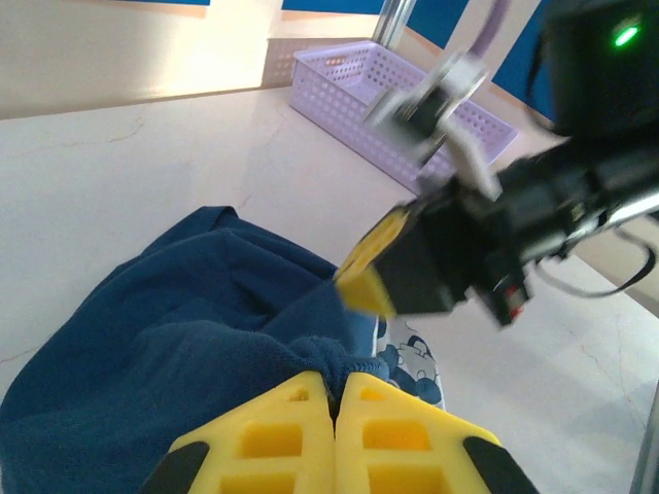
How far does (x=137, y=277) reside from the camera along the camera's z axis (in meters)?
0.314

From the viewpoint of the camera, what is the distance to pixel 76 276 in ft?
1.138

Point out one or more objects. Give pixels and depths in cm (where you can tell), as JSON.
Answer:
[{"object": "cloth", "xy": [208, 298], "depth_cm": 34.2}, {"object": "shirt", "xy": [185, 351]}]

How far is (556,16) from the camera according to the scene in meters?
0.182

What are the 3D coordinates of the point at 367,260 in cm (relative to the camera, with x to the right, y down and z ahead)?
(2.1, 0.8, 23.3)

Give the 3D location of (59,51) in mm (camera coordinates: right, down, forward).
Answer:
(-300, -215, 443)

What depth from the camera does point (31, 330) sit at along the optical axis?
0.305 m

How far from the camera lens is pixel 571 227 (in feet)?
0.696

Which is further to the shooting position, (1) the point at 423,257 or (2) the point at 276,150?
(2) the point at 276,150

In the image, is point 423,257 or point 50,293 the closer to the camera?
point 423,257

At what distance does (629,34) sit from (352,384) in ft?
0.623

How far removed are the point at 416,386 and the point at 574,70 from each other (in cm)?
24.6

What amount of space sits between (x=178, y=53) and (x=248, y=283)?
0.372 metres

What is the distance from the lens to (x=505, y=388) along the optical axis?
1.354 feet

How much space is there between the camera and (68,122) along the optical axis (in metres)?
0.472

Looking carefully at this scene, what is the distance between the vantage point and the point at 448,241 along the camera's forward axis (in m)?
0.220

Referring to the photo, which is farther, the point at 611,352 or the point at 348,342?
the point at 611,352

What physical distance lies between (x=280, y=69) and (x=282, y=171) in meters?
0.252
